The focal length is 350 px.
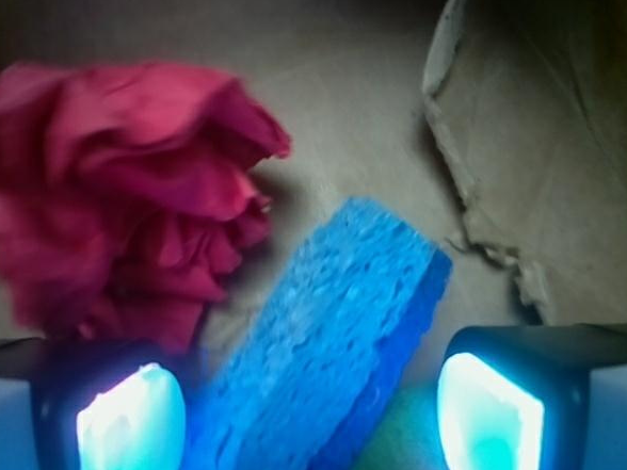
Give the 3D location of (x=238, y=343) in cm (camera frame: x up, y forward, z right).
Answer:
(-2.6, 8.2, -1.8)

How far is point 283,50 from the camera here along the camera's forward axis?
0.101 meters

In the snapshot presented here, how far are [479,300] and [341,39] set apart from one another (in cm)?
8.3

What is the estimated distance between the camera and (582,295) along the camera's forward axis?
0.290 feet

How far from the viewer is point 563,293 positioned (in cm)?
8.8

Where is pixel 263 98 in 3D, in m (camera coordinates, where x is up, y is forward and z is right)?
(0.038, 0.097, -0.014)

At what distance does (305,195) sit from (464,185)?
40 millimetres

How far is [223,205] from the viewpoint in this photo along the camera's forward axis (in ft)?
0.240

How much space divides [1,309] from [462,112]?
126mm

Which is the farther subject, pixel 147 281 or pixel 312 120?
pixel 312 120

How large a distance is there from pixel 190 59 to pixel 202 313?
0.071 metres

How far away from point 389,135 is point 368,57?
26 millimetres

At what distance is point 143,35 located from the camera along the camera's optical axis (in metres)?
0.092

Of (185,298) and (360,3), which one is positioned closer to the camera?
(185,298)

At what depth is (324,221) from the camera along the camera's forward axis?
0.296 feet

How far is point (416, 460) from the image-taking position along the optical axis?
0.077m

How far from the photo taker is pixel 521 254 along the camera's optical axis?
9.0cm

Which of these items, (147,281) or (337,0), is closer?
(147,281)

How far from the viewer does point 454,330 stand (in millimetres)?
85

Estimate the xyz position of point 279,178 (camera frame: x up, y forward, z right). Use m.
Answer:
(0.015, 0.092, -0.009)
